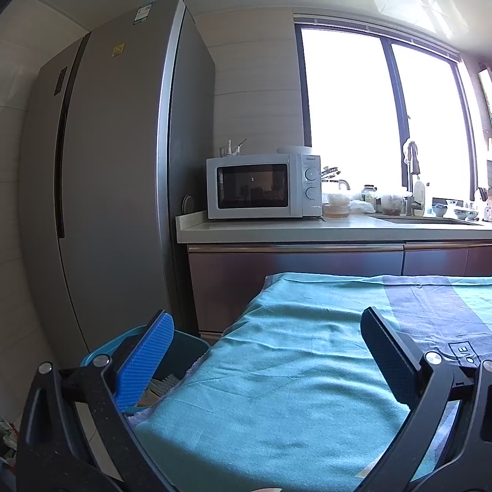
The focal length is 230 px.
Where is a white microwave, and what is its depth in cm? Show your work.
Position in the image: (267, 185)
Endpoints: (207, 187), (320, 185)
Size in pixels = √((320 − 207)² + (187 − 185)²) = 113 px
True size ≈ 45.0 cm
Depth = focal length × true size / size in pixels = 230 × 45.0 / 113 = 91.6 cm
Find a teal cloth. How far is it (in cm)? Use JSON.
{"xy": [290, 404], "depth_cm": 18.0}
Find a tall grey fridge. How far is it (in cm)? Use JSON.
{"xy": [115, 149], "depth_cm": 58.6}
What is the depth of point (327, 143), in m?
1.288
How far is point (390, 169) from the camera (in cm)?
130.1
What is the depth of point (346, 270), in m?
0.713
